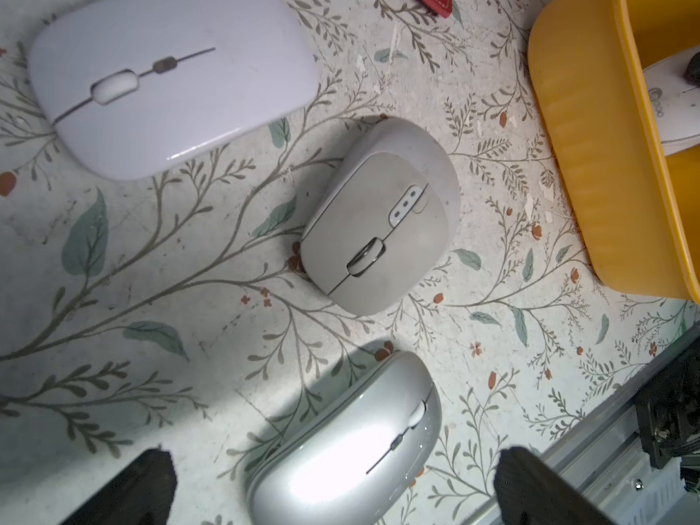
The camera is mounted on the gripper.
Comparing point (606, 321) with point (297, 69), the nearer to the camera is point (297, 69).
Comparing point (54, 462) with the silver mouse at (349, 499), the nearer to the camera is point (54, 462).
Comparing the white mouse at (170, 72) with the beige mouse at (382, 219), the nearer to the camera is the white mouse.
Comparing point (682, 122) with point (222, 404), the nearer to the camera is point (222, 404).
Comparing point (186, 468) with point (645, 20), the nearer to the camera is point (186, 468).
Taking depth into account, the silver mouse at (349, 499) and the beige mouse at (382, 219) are 0.118 meters apart.
